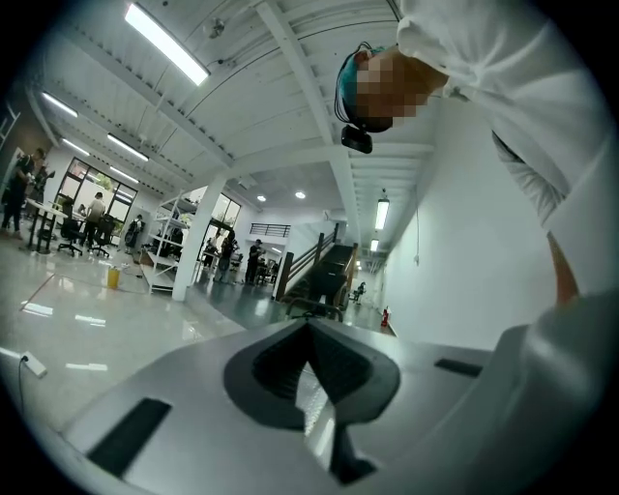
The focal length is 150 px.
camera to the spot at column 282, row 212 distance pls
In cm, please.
Roughly 636.3 centimeters.
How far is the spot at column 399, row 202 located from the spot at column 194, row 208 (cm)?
Roughly 417.4 centimeters.
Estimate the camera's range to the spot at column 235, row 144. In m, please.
Roughly 1.993 meters.
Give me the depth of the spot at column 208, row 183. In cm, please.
Roughly 269.7 centimeters.
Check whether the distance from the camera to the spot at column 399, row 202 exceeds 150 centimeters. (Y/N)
Y.
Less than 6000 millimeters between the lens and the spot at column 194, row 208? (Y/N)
Y.
